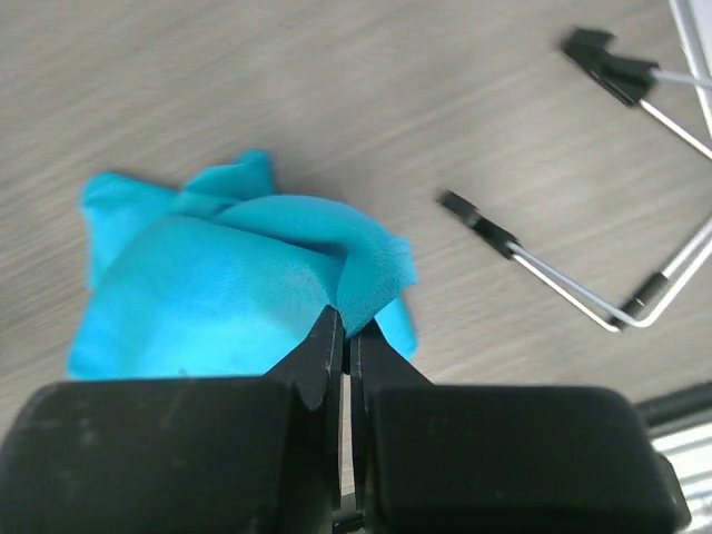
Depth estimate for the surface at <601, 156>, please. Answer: 33.7 cm
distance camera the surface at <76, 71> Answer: 36.9 cm
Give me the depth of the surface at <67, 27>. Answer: 36.4 cm
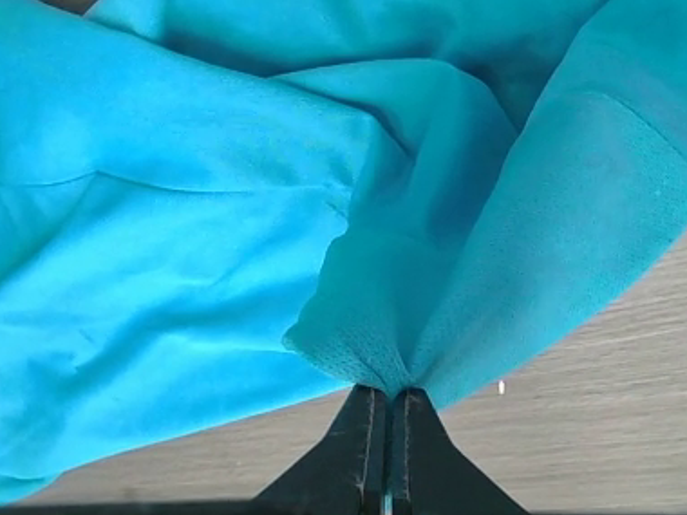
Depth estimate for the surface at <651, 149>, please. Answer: 19.9 cm
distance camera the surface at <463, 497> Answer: 8.3 cm
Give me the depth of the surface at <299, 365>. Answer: 39.6 cm
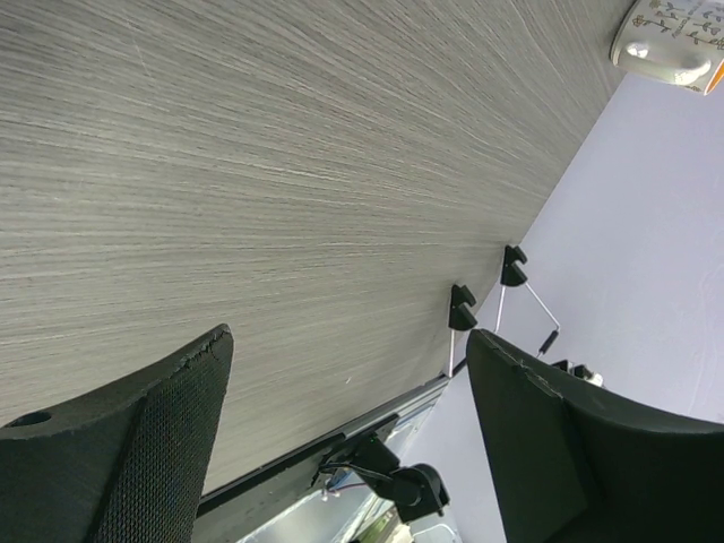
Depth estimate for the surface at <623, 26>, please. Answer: 52.4 cm
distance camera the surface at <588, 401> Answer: 8.2 cm
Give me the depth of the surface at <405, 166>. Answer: 36.4 cm
